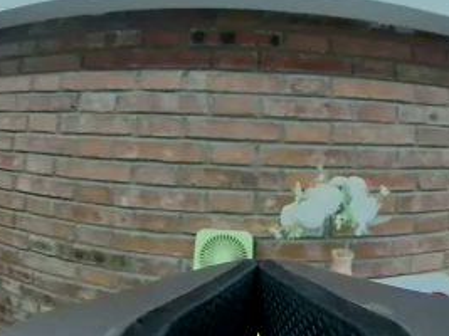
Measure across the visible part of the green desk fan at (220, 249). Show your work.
Real size ~ 13.5 cm
Opposite edges: (194, 249), (253, 249)
Size in the image = 253 - 194 = 59 px
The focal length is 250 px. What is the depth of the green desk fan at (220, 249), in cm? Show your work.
Distance = focal length * real size / size in the image = 250 * 13.5 / 59 = 57.2 cm
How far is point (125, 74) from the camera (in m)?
0.61
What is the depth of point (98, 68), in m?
0.61
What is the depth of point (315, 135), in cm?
60.7
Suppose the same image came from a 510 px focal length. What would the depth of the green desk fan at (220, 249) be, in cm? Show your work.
Distance = focal length * real size / size in the image = 510 * 13.5 / 59 = 116.7 cm
